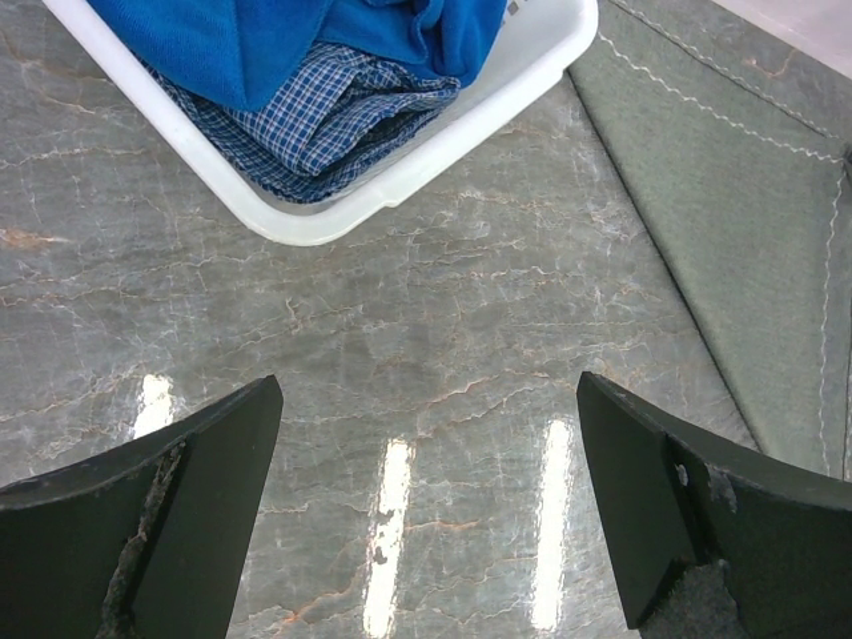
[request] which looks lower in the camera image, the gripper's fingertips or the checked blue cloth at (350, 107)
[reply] the gripper's fingertips
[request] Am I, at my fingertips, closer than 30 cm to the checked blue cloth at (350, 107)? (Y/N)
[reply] Y
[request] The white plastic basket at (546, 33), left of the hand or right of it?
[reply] right
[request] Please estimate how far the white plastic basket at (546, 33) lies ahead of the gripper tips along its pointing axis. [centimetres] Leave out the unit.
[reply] 27.3
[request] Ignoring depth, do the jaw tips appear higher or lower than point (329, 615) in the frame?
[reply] higher
